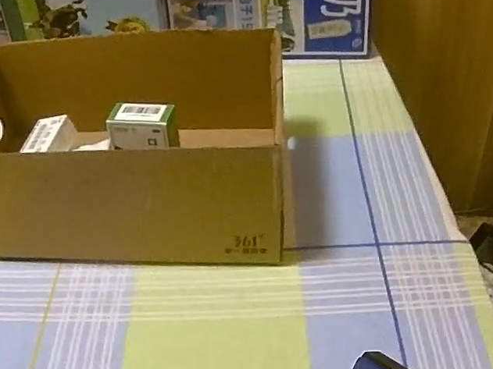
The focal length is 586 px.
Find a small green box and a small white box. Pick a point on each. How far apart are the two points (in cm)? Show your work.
Small green box: at (142, 125), depth ~ 49.4 cm
Small white box: at (49, 133), depth ~ 57.6 cm
Gap in the image plane ~ 9.7 cm
Depth gap = 57.6 - 49.4 = 8.2 cm
Distance = sqrt(gap in the image plane**2 + depth gap**2) = sqrt(9.7**2 + 8.2**2) = 12.7 cm
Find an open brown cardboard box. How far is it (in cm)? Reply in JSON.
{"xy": [114, 199], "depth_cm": 47.7}
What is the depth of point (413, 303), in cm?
45.2
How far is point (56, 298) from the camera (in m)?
0.513
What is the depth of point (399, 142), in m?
0.610
